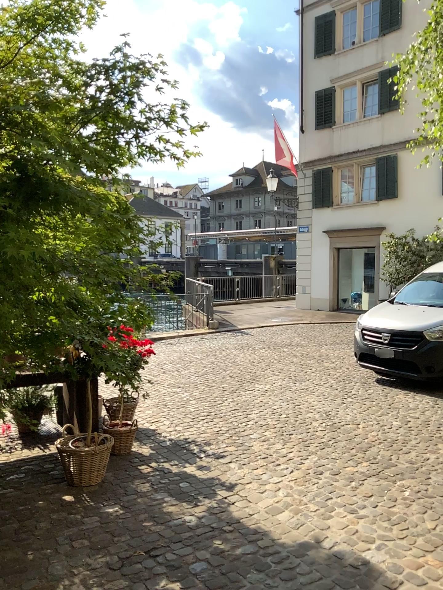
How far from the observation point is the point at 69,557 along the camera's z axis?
2641 mm

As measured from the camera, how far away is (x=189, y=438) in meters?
4.76

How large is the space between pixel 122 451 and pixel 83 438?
447 millimetres

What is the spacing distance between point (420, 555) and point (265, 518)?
0.91m

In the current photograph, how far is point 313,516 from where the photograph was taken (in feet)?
10.1

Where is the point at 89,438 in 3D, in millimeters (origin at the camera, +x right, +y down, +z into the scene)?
(-1060, 1159, 3922)

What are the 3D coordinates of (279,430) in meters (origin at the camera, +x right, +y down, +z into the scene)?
(0.56, 1.36, 4.83)

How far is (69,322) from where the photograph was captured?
2.57 meters

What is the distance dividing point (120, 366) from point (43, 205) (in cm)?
113

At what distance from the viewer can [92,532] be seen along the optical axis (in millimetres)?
2910

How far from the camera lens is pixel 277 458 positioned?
4102mm

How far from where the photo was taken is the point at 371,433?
4582 millimetres

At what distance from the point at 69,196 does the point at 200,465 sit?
279cm

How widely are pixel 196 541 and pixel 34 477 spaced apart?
1619 millimetres

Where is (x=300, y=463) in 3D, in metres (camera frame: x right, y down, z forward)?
(0.63, 1.38, 3.96)

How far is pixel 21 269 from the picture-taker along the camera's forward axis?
220 cm

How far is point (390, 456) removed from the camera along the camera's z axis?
4.04m
